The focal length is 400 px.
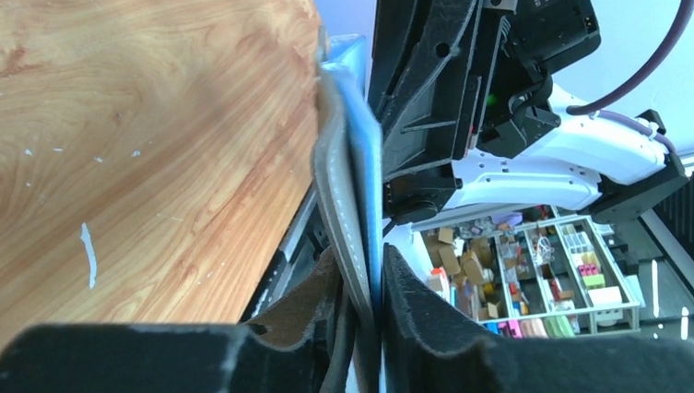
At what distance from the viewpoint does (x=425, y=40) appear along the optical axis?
7.94 inches

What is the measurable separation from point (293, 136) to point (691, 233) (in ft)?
16.943

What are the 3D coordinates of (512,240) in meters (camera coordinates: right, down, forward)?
(2.171, 0.573, 5.078)

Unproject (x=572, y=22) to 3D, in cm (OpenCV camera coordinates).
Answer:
(14.8, -11.4, 25.3)

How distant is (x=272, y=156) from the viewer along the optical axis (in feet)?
1.331

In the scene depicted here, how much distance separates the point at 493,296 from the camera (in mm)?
4424

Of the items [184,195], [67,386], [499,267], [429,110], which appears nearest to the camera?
[67,386]

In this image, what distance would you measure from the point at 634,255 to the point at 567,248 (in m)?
0.705

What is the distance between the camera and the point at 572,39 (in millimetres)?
259

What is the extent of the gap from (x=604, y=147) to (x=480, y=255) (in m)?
5.014

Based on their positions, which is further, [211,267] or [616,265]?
[616,265]

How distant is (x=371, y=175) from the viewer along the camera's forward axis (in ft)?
0.293

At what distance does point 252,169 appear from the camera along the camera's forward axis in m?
0.368

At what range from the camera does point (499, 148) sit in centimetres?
35.2

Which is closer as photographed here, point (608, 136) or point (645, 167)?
point (608, 136)

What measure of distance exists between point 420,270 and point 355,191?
0.799 metres

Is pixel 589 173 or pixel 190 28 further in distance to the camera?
pixel 589 173

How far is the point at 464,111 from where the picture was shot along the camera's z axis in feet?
0.747

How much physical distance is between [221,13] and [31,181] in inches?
9.88

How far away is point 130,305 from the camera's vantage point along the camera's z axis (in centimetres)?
22.5

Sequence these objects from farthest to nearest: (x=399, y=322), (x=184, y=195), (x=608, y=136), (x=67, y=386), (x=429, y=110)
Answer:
(x=608, y=136) > (x=184, y=195) > (x=429, y=110) > (x=399, y=322) > (x=67, y=386)

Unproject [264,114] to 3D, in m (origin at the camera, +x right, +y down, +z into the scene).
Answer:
(-0.083, -0.082, 0.410)

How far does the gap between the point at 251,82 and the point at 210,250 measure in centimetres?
18.6
